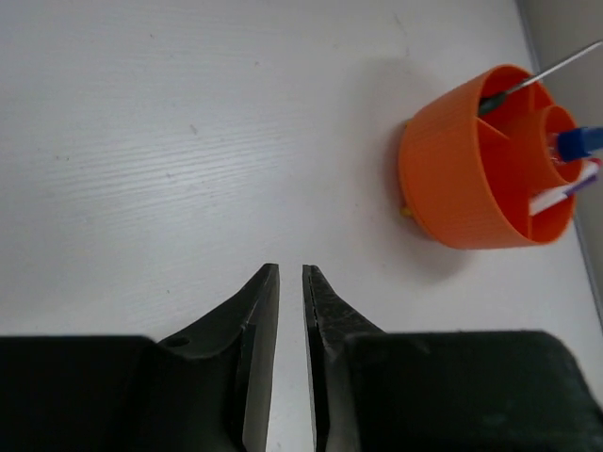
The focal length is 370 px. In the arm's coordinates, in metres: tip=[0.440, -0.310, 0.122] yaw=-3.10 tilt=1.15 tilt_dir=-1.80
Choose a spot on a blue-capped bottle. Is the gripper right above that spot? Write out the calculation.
Blue-capped bottle: at (577, 143)
Spot straight below the gripper: (210, 282)
Gap right in the picture ≈ 0.221 m
Gap up in the picture ≈ 0.096 m
Picture right, in the arm's axes = (cos(yaw), sin(yaw)) = (cos(-3.10), sin(-3.10)) = (-0.999, -0.042)
Picture up, in the arm's axes = (-sin(yaw), cos(yaw)) = (0.042, -0.999)
Move = gap right × picture right + gap up × picture up = 0.221 × (-0.999, -0.042) + 0.096 × (0.042, -0.999) = (-0.217, -0.105) m
Target = tip + move = (0.440, -0.310) + (-0.217, -0.105) = (0.223, -0.415) m
Length of the move = √((-0.217)² + (-0.105)²) = 0.241 m
Lined up (within 0.02 m)? 0.241 ≥ 0.02, so no
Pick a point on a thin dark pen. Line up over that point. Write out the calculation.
Thin dark pen: at (495, 102)
Spot straight below the gripper: (210, 282)
Gap right in the picture ≈ 0.190 m
Gap up in the picture ≈ 0.138 m
Picture right, in the arm's axes = (cos(yaw), sin(yaw)) = (cos(-3.10), sin(-3.10)) = (-0.999, -0.042)
Picture up, in the arm's axes = (-sin(yaw), cos(yaw)) = (0.042, -0.999)
Move = gap right × picture right + gap up × picture up = 0.190 × (-0.999, -0.042) + 0.138 × (0.042, -0.999) = (-0.184, -0.146) m
Target = tip + move = (0.440, -0.310) + (-0.184, -0.146) = (0.256, -0.456) m
Length of the move = √((-0.184)² + (-0.146)²) = 0.235 m
Lined up before the move (within 0.02 m)? 0.235 ≥ 0.02, so no
